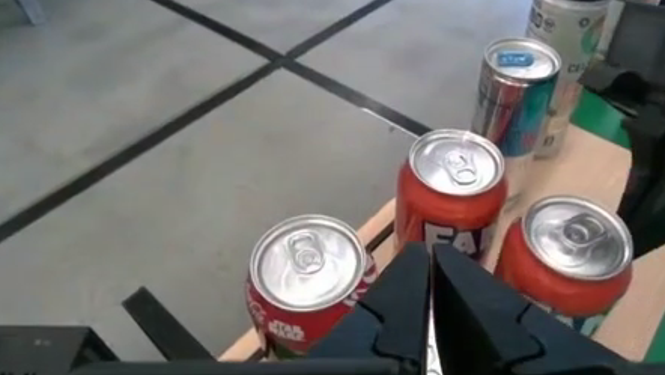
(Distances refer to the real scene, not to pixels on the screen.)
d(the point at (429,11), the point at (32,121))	167 centimetres.
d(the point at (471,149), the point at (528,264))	11 centimetres.
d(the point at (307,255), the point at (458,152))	11 centimetres.
